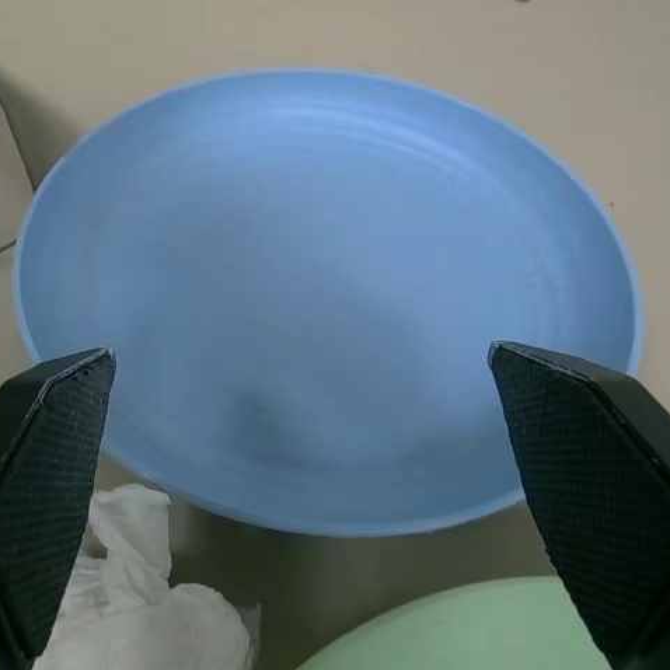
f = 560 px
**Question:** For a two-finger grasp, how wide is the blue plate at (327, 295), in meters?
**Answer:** 0.19

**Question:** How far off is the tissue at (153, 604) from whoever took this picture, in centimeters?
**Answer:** 11

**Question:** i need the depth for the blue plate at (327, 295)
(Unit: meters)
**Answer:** 0.19

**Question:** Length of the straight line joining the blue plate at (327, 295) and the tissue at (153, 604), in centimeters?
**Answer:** 12

